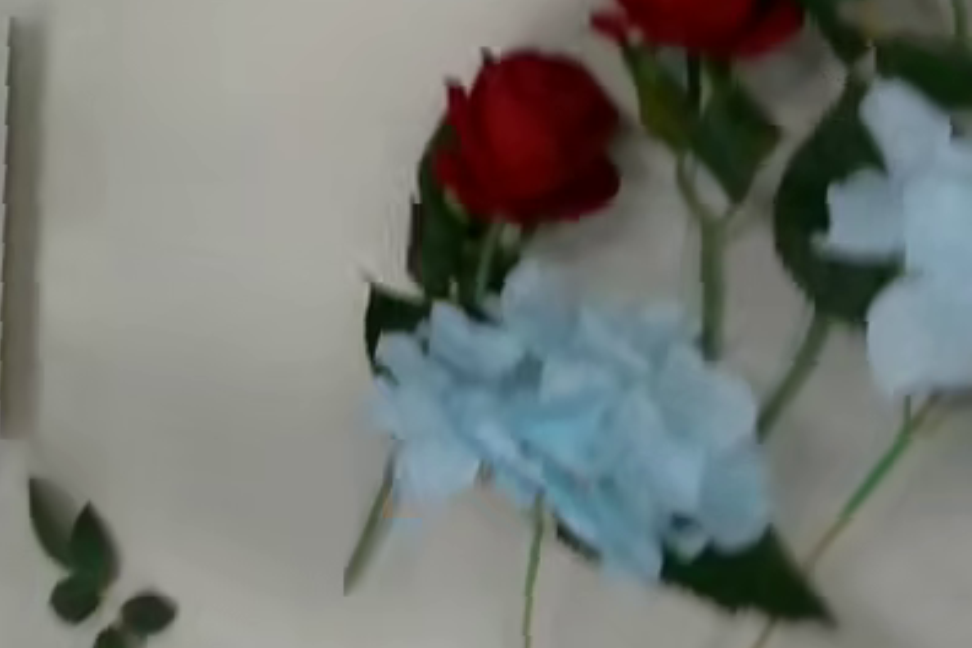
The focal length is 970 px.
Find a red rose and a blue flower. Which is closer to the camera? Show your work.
Red rose: at (524, 138), depth ≈ 39.4 cm
Blue flower: at (627, 433), depth ≈ 34.7 cm
Compare the depths: 34.7 < 39.4
Closer to the camera: blue flower
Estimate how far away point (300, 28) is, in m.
0.524
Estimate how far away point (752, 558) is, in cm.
35.4
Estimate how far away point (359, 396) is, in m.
0.526
